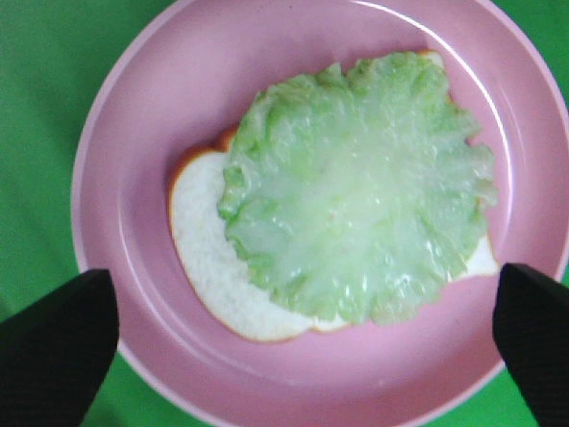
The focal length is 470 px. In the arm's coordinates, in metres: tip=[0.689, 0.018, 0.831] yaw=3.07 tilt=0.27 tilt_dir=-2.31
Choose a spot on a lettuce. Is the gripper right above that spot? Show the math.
Lettuce: at (356, 187)
Where the gripper would land: (271, 225)
Gap right in the image ≈ 0.035 m
Gap up in the image ≈ 0.016 m
Image right, in the arm's axes = (cos(yaw), sin(yaw)) = (cos(3.07), sin(3.07)) = (-0.997, 0.072)
Image up, in the arm's axes = (-sin(yaw), cos(yaw)) = (-0.072, -0.997)
Move = gap right × image right + gap up × image up = 0.035 × (-0.997, 0.072) + 0.016 × (-0.072, -0.997) = (-0.036, -0.013) m
Goal = tip + move = (0.689, 0.018) + (-0.036, -0.013) = (0.653, 0.005) m
Distance to move = √((-0.036)² + (-0.013)²) = 0.038 m
Lined up (within 0.02 m)? 0.038 ≥ 0.02, so no
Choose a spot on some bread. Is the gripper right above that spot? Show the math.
Bread: at (211, 258)
Where the gripper would land: (271, 225)
Gap right in the image ≈ -0.024 m
Gap up in the image ≈ -0.014 m
Image right, in the arm's axes = (cos(yaw), sin(yaw)) = (cos(3.07), sin(3.07)) = (-0.997, 0.072)
Image up, in the arm's axes = (-sin(yaw), cos(yaw)) = (-0.072, -0.997)
Move = gap right × image right + gap up × image up = -0.024 × (-0.997, 0.072) + (-0.014) × (-0.072, -0.997) = (0.025, 0.012) m
Goal = tip + move = (0.689, 0.018) + (0.025, 0.012) = (0.714, 0.030) m
Distance to move = √(0.025² + 0.012²) = 0.028 m
Lined up (within 0.02 m)? 0.028 ≥ 0.02, so no
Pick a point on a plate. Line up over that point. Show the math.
Plate: at (144, 110)
Where the gripper would land: (271, 225)
Gap right in the image ≈ -0.049 m
Gap up in the image ≈ 0.046 m
Image right, in the arm's axes = (cos(yaw), sin(yaw)) = (cos(3.07), sin(3.07)) = (-0.997, 0.072)
Image up, in the arm's axes = (-sin(yaw), cos(yaw)) = (-0.072, -0.997)
Move = gap right × image right + gap up × image up = -0.049 × (-0.997, 0.072) + 0.046 × (-0.072, -0.997) = (0.046, -0.049) m
Goal = tip + move = (0.689, 0.018) + (0.046, -0.049) = (0.735, -0.031) m
Distance to move = √(0.046² + (-0.049)²) = 0.067 m
Lined up before moving (within 0.02 m)? 0.067 ≥ 0.02, so no
